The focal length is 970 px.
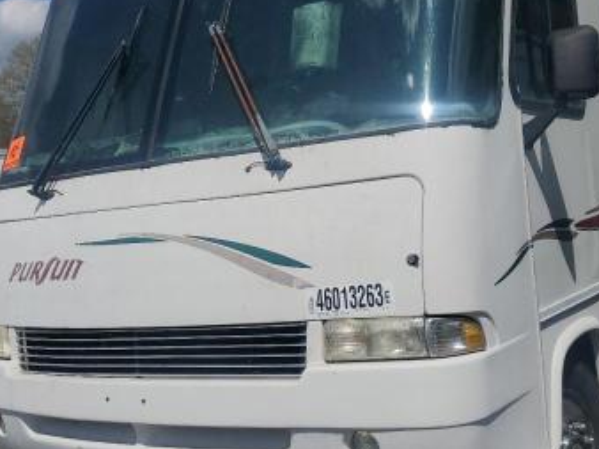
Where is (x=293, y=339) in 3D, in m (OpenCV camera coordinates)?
(-0.02, 0.40, 3.42)

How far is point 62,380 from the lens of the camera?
3926 mm

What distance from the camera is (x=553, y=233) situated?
3947 mm

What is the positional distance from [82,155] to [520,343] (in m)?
2.03

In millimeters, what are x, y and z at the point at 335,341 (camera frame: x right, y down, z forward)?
(123, 399, 3343)

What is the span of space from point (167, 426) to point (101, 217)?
909mm

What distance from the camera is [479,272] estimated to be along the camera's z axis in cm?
330

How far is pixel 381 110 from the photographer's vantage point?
3.55 metres

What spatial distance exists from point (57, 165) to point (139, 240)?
2.48ft

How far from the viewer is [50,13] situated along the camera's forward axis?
4.94 metres

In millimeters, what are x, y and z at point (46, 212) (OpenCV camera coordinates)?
(-1100, -54, 4212)

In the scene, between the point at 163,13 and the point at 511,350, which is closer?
the point at 511,350

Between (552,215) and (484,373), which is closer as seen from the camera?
(484,373)

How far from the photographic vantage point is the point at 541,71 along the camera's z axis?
13.1 feet

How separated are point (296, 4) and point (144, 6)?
32.5 inches

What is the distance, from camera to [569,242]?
414 cm

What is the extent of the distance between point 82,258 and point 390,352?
4.56 ft

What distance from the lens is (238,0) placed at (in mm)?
4010

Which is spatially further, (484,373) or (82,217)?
(82,217)

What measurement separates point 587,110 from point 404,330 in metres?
1.85

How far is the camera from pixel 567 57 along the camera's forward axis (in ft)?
12.5
